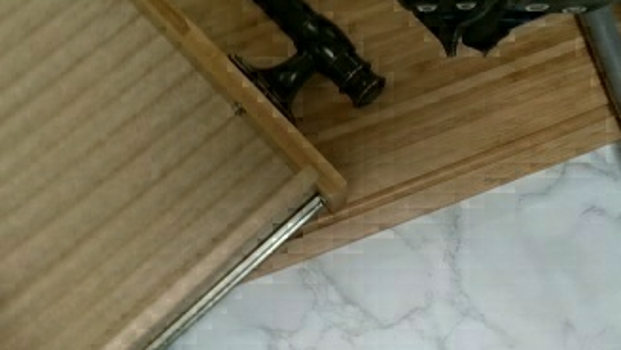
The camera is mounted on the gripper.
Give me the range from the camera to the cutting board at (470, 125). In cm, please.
39.4 cm
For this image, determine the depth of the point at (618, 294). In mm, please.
382 mm
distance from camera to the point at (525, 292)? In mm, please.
386 mm
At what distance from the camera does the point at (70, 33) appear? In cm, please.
40.8 cm
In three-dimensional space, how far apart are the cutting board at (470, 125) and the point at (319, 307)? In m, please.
0.160 m
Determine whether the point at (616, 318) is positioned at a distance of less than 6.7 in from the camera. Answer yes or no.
no
